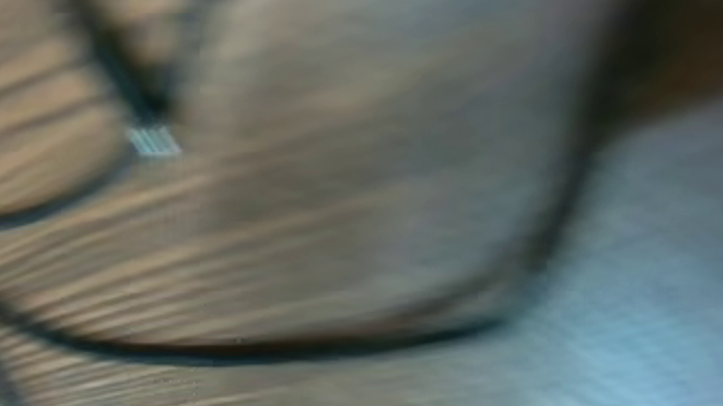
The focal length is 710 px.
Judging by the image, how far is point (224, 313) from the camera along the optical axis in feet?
0.58

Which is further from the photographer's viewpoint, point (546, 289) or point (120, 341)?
point (120, 341)

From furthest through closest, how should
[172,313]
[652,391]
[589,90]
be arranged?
[172,313] > [652,391] > [589,90]

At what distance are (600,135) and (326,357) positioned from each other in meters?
0.08

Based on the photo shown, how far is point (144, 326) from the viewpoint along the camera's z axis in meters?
0.18

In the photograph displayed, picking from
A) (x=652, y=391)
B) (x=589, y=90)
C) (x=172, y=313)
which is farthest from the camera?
(x=172, y=313)

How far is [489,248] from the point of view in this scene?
15.1 centimetres

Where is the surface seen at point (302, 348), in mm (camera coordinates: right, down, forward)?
(-15, 36, 174)

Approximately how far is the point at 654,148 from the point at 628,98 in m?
0.01

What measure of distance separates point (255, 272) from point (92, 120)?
0.05m

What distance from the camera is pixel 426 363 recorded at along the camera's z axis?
166 mm

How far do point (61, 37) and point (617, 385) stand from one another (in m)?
0.14

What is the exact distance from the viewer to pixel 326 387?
0.18 m

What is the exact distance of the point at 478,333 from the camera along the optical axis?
16.0 centimetres

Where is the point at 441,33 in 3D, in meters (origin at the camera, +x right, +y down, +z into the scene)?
(0.014, -0.031, 0.137)

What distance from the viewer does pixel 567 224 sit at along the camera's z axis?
0.14 meters

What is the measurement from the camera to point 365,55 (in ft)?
0.47

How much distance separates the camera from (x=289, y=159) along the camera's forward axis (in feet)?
0.51

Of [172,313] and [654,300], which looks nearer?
[654,300]

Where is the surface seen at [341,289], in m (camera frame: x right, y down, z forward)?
(-0.005, 0.020, 0.164)

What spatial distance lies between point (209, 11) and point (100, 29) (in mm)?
27

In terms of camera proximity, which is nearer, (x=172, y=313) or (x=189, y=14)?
(x=189, y=14)
